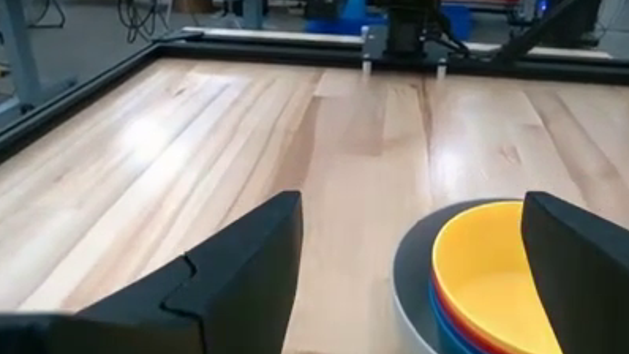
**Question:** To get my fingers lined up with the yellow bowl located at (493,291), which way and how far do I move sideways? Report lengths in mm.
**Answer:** right 58 mm

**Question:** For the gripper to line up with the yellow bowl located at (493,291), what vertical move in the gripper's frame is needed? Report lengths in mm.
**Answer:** down 126 mm

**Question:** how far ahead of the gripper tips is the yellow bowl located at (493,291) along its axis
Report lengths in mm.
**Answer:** about 140 mm

